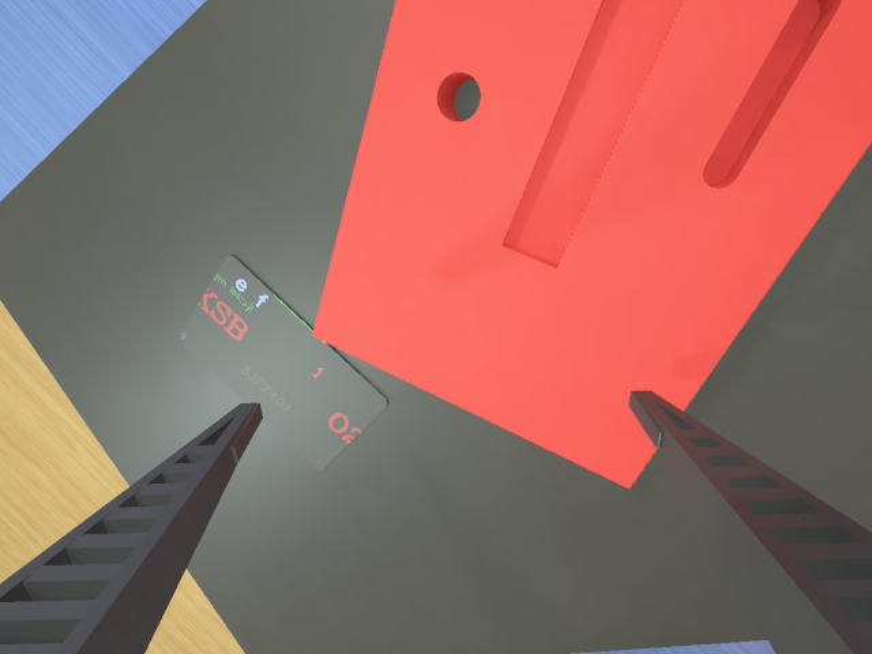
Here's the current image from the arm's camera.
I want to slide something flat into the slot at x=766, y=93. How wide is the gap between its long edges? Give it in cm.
roughly 0.8 cm
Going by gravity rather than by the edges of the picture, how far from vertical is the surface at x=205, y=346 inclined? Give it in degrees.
roughly 90 degrees
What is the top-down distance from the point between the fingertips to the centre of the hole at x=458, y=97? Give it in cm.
roughly 7.9 cm
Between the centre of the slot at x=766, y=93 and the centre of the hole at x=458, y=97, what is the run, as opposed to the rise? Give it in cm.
roughly 7.2 cm
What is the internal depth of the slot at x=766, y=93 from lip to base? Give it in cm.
roughly 1.1 cm
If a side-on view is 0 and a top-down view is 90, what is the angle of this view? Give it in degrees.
roughly 63 degrees
